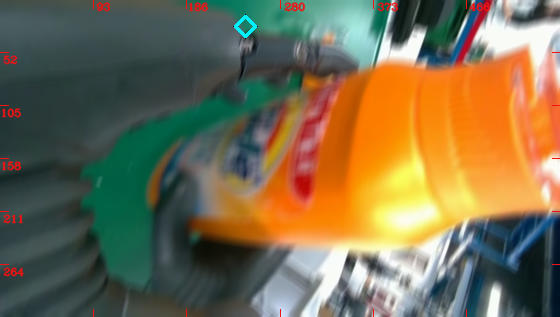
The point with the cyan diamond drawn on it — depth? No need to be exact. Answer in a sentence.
The estimated depth of the point with the cyan diamond drawn on it from the camera is 38 cm.
